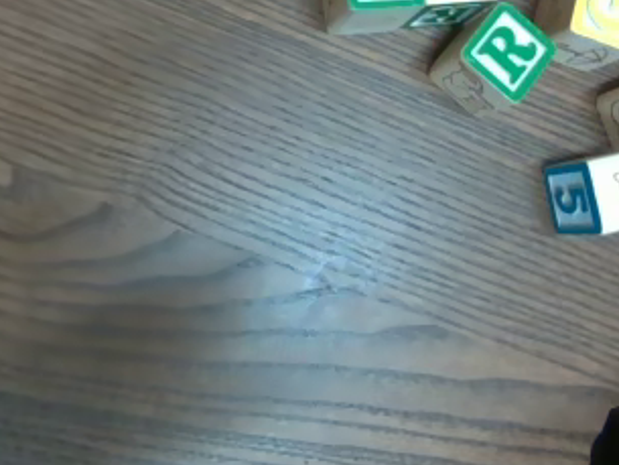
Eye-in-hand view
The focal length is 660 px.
Looking through the camera, the spot at [441, 380] is about 28.2 centimeters away.
Looking through the camera, the spot at [295, 441] is about 26.6 centimeters away.
Looking through the camera, the spot at [565, 139] is about 29.8 centimeters away.
Looking through the camera, the spot at [23, 108] is about 24.3 centimeters away.
